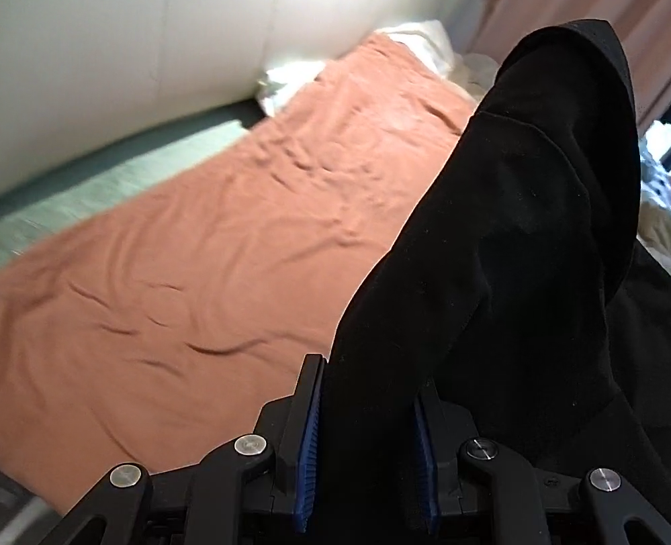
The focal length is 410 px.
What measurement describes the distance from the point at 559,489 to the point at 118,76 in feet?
1.766

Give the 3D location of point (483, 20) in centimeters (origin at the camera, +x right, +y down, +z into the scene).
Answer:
(57.4, -100.3, 134.2)

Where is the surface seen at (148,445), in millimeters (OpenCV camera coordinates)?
(-169, 155, 321)

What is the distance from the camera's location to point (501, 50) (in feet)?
4.513

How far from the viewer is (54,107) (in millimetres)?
348

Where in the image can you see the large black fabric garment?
(502,225)

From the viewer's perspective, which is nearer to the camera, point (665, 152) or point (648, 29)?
point (648, 29)

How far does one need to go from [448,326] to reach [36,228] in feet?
1.565

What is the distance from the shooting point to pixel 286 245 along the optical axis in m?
0.561

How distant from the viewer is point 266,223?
571mm

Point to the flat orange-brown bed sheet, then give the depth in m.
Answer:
[200, 265], 0.478 m

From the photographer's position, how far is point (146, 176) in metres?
0.528

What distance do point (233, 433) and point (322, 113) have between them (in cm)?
54.6

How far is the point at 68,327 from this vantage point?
0.345 meters

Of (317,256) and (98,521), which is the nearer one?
(98,521)

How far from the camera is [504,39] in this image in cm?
134.9

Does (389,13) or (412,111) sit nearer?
(412,111)

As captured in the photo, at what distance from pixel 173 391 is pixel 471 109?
84.7cm

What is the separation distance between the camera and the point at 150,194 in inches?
20.02
